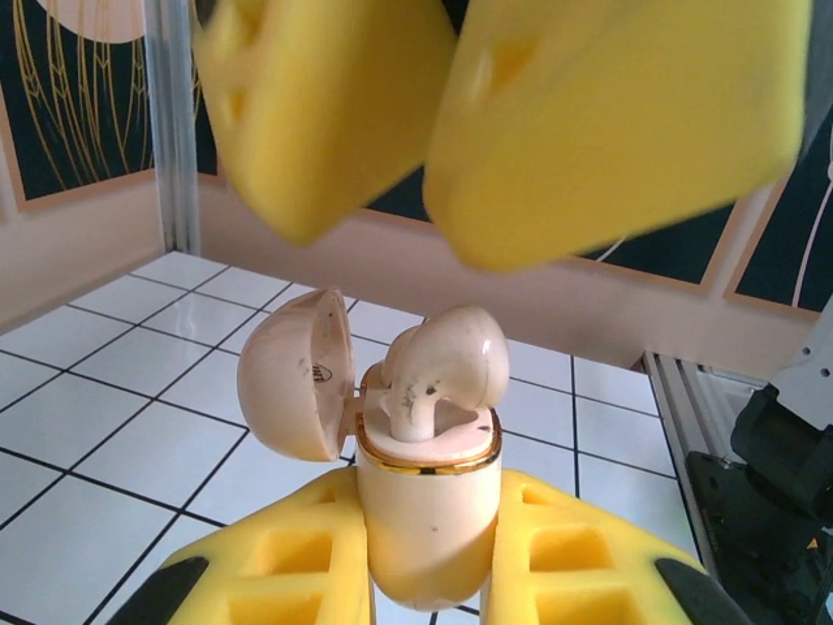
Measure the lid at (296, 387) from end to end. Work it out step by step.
Actual size ≈ 2.4 cm
Endpoints: (296, 298), (296, 457)
Size in the image = 457 - 298 = 159 px
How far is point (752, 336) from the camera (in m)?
0.677
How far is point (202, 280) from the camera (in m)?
0.707
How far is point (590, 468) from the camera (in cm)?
49.4
